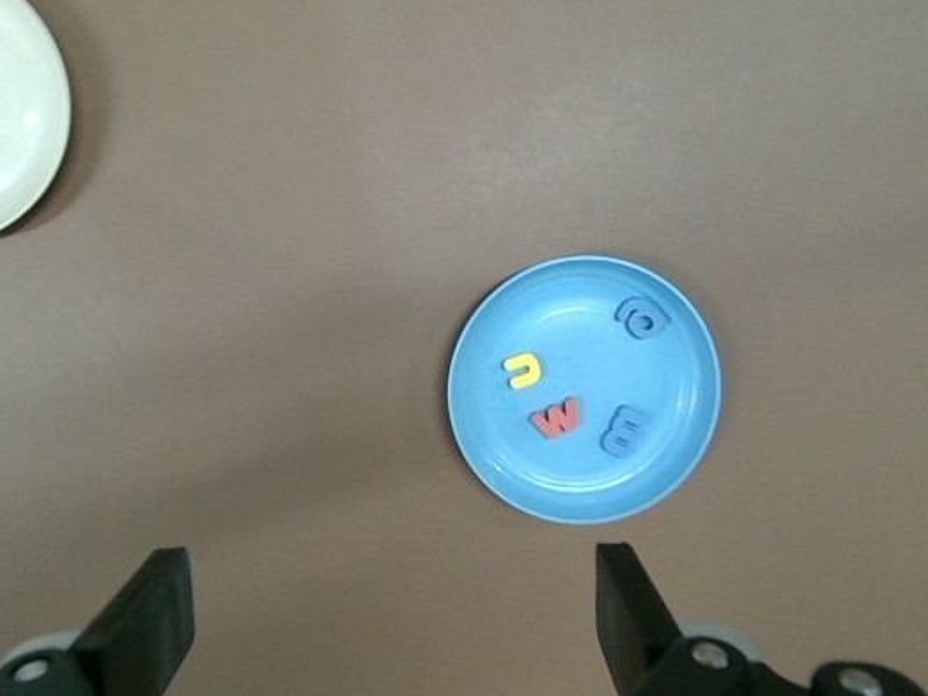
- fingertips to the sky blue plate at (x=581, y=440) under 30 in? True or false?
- true
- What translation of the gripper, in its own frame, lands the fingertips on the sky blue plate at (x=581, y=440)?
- 4.8 in to the right, 3.3 in down, 13.7 in forward
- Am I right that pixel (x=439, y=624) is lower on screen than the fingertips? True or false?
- true
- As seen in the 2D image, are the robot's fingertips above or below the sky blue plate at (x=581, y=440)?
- below
